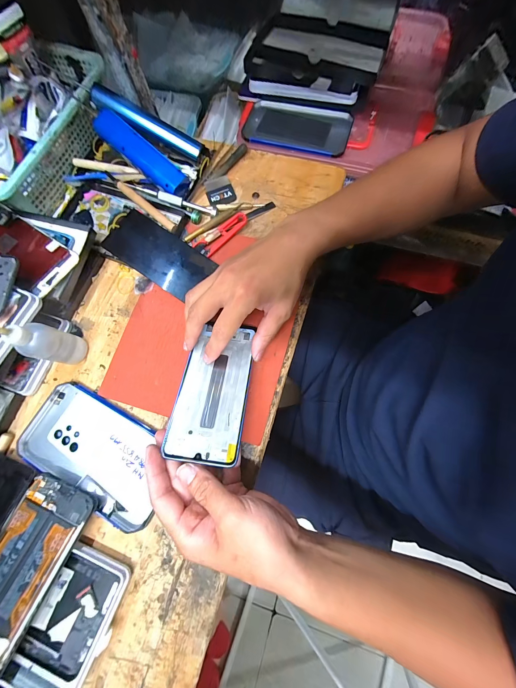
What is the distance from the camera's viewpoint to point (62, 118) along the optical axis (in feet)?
1.09

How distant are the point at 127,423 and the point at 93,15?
1.435 ft

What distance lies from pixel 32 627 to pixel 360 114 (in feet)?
2.54

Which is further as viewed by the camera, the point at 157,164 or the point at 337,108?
the point at 337,108

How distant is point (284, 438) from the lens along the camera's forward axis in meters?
0.48

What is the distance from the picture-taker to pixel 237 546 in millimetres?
198

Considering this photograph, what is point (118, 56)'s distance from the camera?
30.9 cm

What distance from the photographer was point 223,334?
0.26 metres

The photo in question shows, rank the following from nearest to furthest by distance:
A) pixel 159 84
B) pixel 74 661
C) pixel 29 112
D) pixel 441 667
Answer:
pixel 441 667 < pixel 74 661 < pixel 29 112 < pixel 159 84

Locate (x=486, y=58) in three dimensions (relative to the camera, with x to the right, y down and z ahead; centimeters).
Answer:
(38.3, -47.8, 43.9)

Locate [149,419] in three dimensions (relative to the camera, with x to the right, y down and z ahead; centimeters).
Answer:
(-12.7, 8.9, 30.7)

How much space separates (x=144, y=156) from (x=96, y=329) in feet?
0.77

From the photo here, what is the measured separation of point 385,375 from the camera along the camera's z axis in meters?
0.34

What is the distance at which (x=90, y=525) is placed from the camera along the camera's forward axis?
279 mm

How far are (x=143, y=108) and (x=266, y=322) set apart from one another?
1.157 feet

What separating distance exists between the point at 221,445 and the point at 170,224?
289mm

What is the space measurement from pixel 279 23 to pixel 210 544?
719mm

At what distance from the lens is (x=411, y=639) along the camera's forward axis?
21.2 cm

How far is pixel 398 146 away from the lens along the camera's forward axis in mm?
432

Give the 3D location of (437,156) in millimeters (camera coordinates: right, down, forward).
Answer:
(195, -205, 285)

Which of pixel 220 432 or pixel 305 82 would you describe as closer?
pixel 220 432

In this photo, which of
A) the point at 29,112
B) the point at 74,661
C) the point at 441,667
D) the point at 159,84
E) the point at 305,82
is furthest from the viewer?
the point at 159,84

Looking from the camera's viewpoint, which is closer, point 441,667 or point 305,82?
point 441,667
